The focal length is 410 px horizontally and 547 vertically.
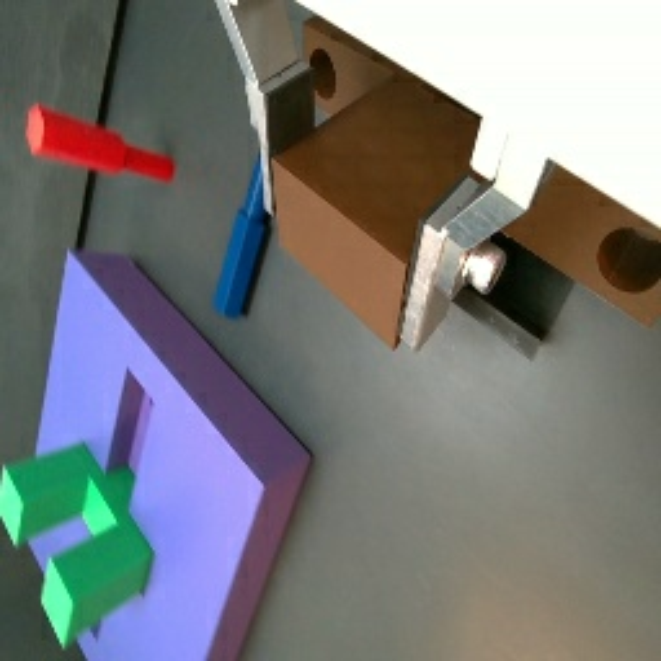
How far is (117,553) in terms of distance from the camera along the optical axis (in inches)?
10.82

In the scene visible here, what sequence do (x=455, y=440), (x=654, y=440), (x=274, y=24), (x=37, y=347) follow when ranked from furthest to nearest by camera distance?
(x=37, y=347) > (x=455, y=440) > (x=654, y=440) > (x=274, y=24)

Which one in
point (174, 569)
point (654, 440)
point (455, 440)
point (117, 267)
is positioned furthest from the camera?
point (117, 267)

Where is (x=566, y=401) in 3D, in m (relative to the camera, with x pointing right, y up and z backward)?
(0.119, -0.025, -0.195)

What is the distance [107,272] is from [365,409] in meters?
0.227

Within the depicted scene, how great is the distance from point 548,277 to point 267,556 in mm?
220

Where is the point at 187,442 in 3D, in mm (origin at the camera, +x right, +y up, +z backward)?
(-88, -53, -261)

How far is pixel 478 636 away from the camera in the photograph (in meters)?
0.223

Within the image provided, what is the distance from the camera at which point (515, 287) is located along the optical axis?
0.202 m

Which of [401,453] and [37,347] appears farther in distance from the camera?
[37,347]

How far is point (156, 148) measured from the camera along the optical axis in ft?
1.130

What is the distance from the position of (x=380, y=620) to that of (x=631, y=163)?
24.8cm

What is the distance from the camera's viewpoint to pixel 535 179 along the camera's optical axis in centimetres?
9.0

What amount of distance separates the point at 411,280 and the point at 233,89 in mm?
231

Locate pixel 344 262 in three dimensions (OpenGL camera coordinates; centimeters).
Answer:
(0.8, 1.9, -14.3)

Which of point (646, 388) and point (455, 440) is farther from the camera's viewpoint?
point (455, 440)

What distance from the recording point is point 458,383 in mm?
222

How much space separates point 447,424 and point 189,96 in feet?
0.883

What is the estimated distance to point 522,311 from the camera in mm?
201

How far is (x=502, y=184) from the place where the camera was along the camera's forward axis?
9.5 centimetres

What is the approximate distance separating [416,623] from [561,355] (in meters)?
0.144

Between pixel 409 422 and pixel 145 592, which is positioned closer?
pixel 409 422

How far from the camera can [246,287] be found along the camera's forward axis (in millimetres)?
285
